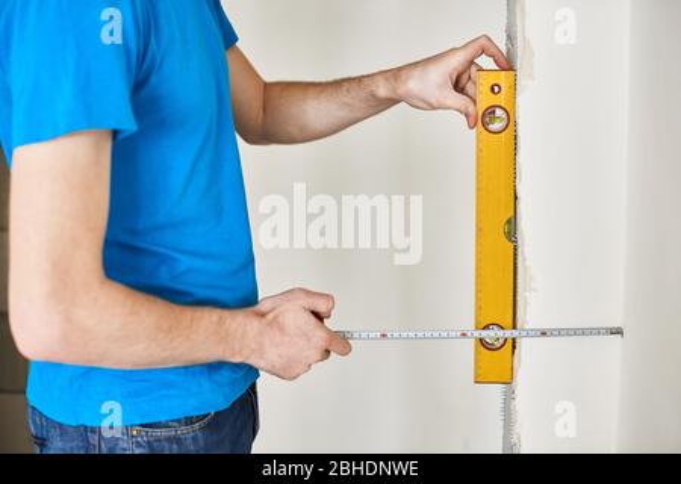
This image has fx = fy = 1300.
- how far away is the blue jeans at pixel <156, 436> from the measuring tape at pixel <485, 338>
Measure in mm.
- It comes to 540 mm.
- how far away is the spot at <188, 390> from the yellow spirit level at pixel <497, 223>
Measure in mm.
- It comes to 563 mm.
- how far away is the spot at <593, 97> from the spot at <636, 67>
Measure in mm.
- It comes to 83 mm.
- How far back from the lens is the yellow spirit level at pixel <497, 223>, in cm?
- 182.5 cm.
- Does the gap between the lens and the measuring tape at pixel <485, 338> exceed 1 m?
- yep
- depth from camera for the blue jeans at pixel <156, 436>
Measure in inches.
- The camera is 57.1 in from the blue jeans at pixel <156, 436>.
